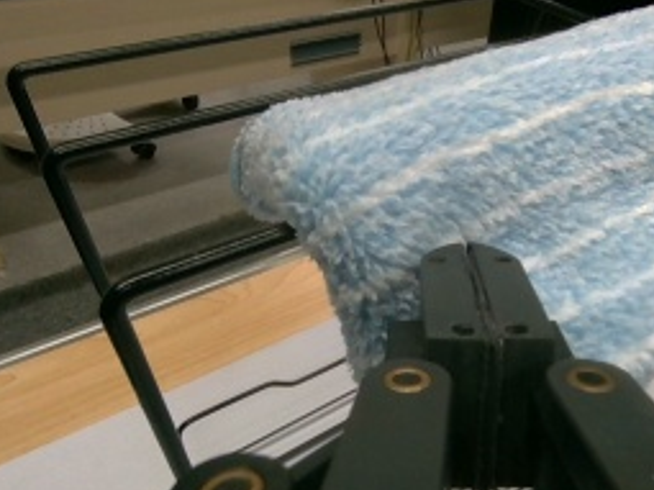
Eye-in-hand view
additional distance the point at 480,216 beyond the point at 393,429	0.052 metres
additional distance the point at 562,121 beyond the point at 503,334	0.052 metres
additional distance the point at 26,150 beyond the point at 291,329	1.230 metres
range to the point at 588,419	0.058 metres
